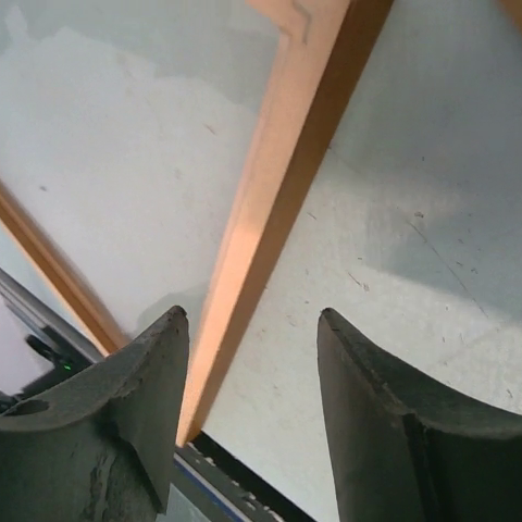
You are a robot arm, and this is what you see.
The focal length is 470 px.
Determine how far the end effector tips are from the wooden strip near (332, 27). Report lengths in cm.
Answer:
About 8.5 cm from the wooden strip near (332, 27).
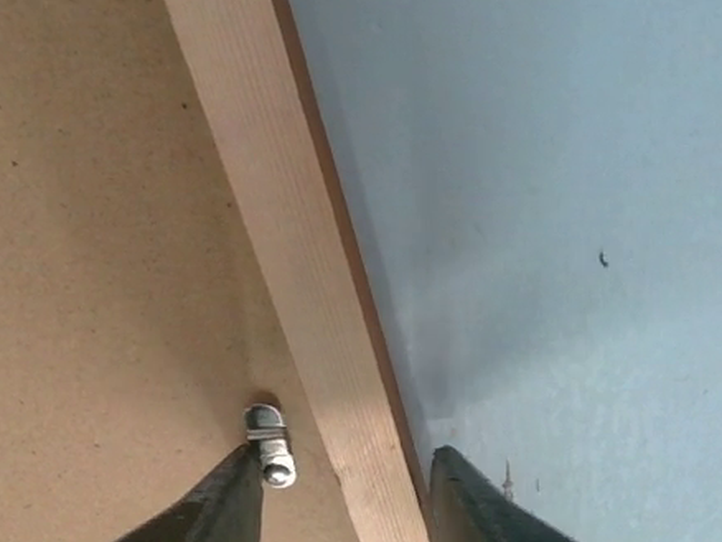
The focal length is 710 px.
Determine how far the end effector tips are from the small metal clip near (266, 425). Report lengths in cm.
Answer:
About 1.8 cm from the small metal clip near (266, 425).
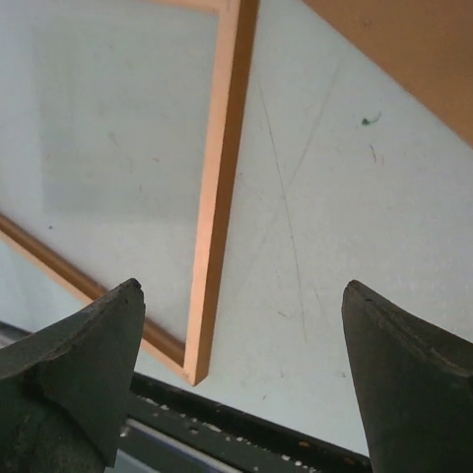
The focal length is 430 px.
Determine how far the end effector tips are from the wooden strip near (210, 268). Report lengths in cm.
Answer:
About 19.0 cm from the wooden strip near (210, 268).
